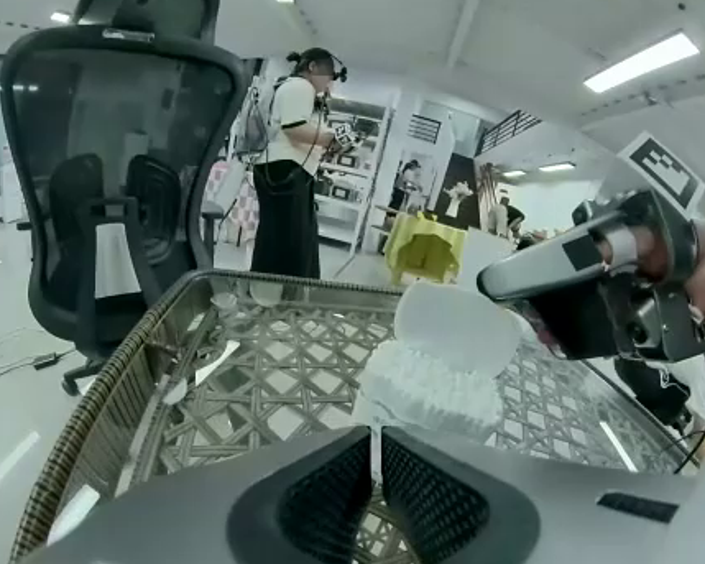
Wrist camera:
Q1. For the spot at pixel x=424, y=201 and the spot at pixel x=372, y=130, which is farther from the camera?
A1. The spot at pixel x=424, y=201, it's more distant.

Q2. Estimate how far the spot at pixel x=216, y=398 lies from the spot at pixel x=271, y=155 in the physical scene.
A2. My estimate is 124.7 cm.

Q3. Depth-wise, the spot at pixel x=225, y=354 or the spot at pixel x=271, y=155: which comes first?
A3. The spot at pixel x=225, y=354, it seems.

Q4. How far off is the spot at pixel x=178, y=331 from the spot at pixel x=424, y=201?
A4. Somewhere around 520.4 cm.

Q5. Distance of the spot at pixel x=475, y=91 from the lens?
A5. That's 266.4 cm.

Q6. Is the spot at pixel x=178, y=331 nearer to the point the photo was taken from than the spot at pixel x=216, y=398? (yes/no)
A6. No.

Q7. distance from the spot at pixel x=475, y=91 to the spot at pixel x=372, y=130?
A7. About 156.1 cm apart.

